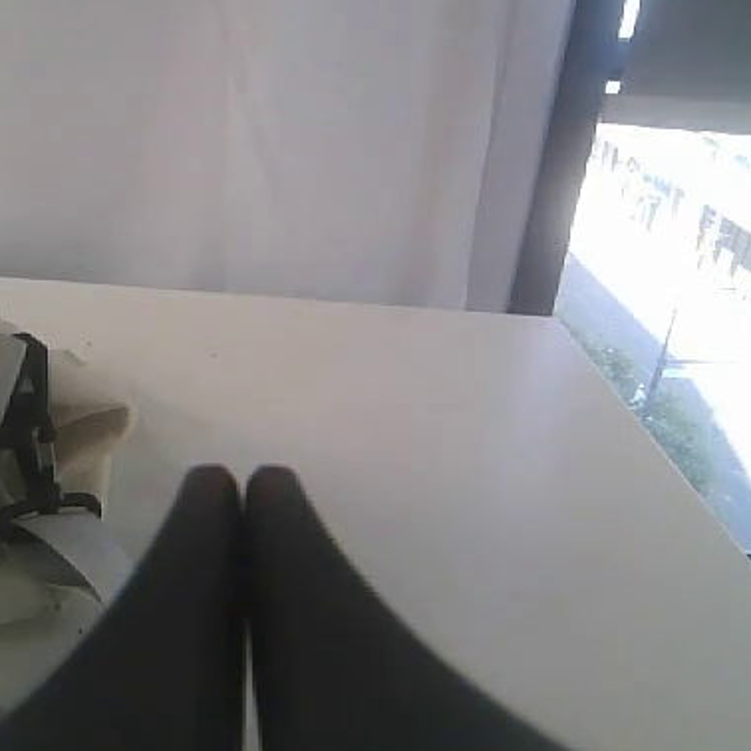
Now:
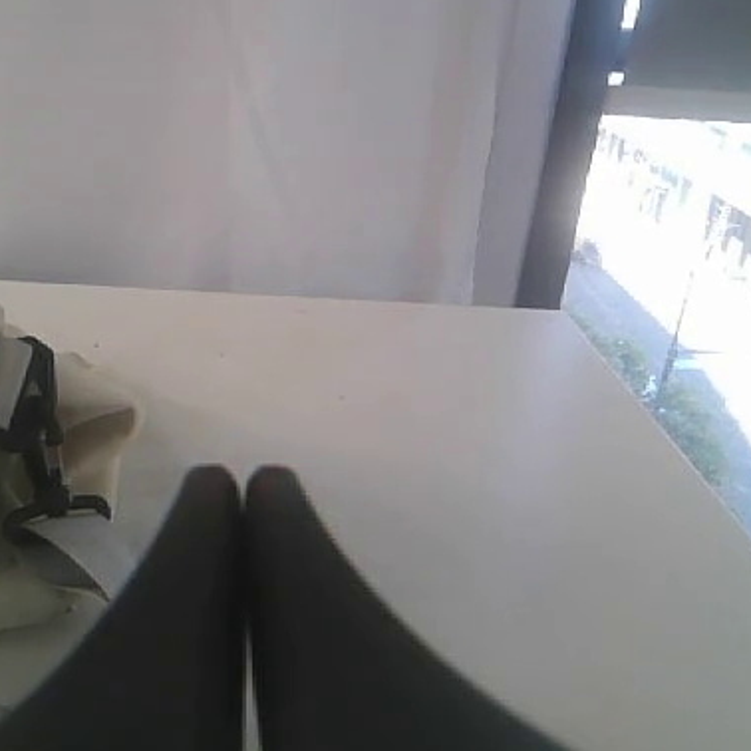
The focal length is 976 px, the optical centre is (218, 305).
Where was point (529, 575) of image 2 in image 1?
[518, 580]
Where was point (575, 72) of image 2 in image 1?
[571, 80]
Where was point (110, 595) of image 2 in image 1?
[102, 593]
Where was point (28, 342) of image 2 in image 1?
[23, 339]
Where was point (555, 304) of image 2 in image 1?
[547, 311]
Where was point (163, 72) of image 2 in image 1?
[162, 71]
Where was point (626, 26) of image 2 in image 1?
[624, 35]
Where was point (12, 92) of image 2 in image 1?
[10, 88]
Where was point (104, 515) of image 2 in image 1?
[94, 513]
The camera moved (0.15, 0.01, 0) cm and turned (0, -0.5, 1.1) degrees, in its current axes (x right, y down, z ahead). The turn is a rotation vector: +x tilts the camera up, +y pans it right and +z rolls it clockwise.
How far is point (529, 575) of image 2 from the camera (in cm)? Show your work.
Match in image 1: (518, 580)
Lens distortion: small
Without the rotation = (518, 580) rotated by (0, 0.5, -1.1) degrees = (533, 575)
Shift in x = 533 - 529 = 4 px, too small to triangulate
Depth by eye ≈ 46.6 cm
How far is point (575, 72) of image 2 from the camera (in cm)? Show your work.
Match in image 1: (571, 80)
Lens distortion: small
Without the rotation = (571, 80) rotated by (0, 0.5, -1.1) degrees = (576, 72)
Shift in x = 576 - 575 = 1 px, too small to triangulate
Depth by eye ≈ 80.2 cm
